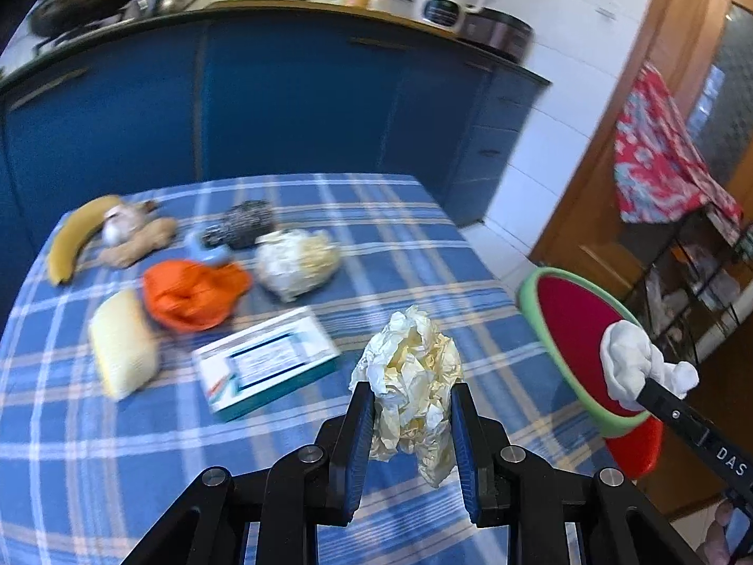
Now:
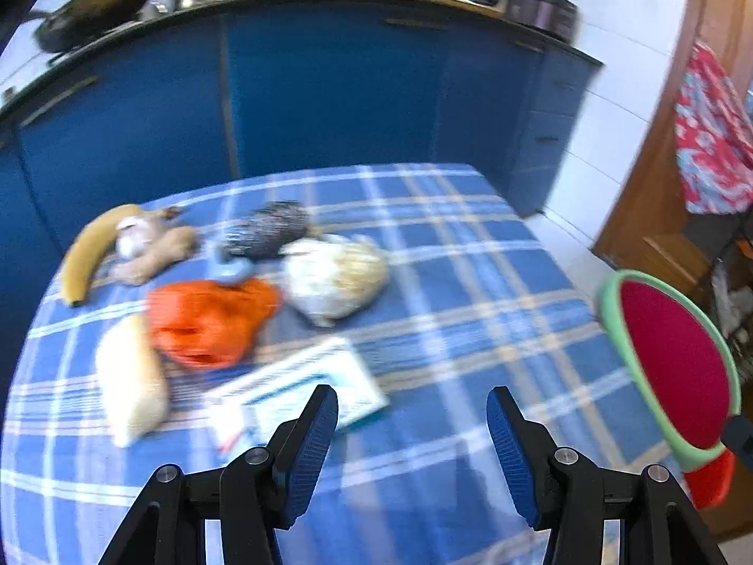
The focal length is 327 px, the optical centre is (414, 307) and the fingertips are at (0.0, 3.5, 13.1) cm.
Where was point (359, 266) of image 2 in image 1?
[319, 254]
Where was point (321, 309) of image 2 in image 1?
[290, 286]
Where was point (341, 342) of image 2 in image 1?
[303, 312]
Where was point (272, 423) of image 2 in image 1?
[252, 370]
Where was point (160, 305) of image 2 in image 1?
[162, 275]
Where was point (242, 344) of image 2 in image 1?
[224, 312]
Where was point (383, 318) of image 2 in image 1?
[335, 296]
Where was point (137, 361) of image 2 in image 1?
[131, 329]
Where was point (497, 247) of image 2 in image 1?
[431, 245]
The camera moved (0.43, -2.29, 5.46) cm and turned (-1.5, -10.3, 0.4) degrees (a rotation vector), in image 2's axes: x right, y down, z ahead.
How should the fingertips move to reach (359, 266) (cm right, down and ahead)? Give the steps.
Match in image 1: (319, 254)
Lens distortion: too large to triangulate
Depth ≈ 19.7 cm
Right of the camera = (x − centre x) × depth ÷ focal length = (359 − 414) × 19.7 ÷ 327 = -3.3 cm
Down from the camera = (y − centre y) × depth ÷ focal length = (266 − 307) × 19.7 ÷ 327 = -2.5 cm
From the fingertips = (right, down, depth) − fingertips = (-3.3, -2.5, 19.7) − (0.0, 3.5, 13.1) = (-3.3, -6.0, 6.6) cm
Is that point where the fingertips would close? no
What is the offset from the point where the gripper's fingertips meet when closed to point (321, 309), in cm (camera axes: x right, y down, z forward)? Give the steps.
Match in image 1: (290, 286)
Lens distortion: too large to triangulate
Depth ≈ 19.0 cm
Right of the camera ≈ -5.6 cm
Down from the camera ≈ 0.1 cm
From the fingertips = (right, down, depth) − fingertips = (-5.6, 0.1, 19.0) − (0.0, 3.5, 13.1) = (-5.6, -3.4, 5.9) cm
Is that point where the fingertips would close? no
